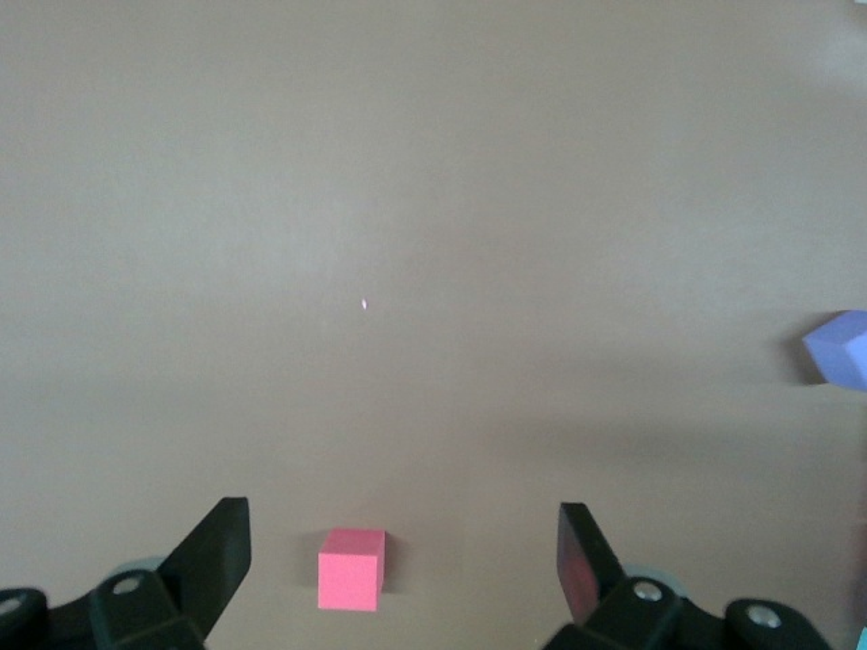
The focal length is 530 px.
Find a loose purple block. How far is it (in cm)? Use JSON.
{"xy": [840, 347], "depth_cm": 50.9}
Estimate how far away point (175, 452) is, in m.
0.580
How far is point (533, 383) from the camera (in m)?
0.569
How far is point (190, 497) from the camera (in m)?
0.585
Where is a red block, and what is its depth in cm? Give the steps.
Position in the image: (352, 569)
Edges: (318, 568), (383, 571)
Apparent span = √((383 − 318)² + (571 − 568)²) = 65 px
True span ≈ 6.6 cm
Distance = focal length × true span / apparent span = 530 × 6.6 / 65 = 53.8 cm
